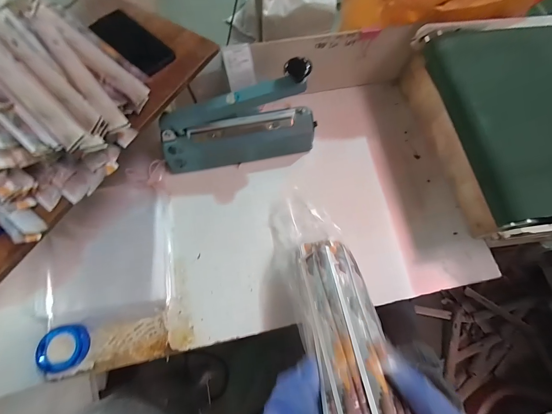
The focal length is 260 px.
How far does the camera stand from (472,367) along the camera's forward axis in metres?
0.855

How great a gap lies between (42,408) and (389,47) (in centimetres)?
100.8

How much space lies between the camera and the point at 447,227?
537 mm

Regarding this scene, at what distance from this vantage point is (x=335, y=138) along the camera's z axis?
616mm

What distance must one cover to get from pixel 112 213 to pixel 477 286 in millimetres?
1209

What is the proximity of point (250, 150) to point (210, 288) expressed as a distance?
28.8 cm

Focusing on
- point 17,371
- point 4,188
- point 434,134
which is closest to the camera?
point 4,188

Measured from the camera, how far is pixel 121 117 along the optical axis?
384 millimetres

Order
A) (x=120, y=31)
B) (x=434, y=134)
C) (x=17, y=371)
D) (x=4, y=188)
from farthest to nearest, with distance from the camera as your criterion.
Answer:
(x=434, y=134), (x=120, y=31), (x=17, y=371), (x=4, y=188)

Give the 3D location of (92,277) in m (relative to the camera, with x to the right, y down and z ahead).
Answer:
(-0.334, 0.127, 0.480)

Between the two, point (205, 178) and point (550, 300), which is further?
point (550, 300)

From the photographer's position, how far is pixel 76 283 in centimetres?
46.9

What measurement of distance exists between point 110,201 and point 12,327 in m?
0.237

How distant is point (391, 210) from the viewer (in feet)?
1.759

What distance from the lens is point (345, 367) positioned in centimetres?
31.8

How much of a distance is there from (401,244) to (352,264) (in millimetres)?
164

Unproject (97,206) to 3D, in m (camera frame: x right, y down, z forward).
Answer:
(-0.346, -0.001, 0.514)

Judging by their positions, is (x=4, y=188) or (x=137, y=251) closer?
(x=4, y=188)

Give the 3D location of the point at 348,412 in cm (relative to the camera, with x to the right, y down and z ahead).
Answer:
(8.0, 22.6, 29.2)

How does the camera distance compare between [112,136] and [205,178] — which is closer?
[112,136]

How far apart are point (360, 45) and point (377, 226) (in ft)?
1.267

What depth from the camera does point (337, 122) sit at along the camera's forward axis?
632 millimetres

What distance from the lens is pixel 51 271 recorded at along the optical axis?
457 mm
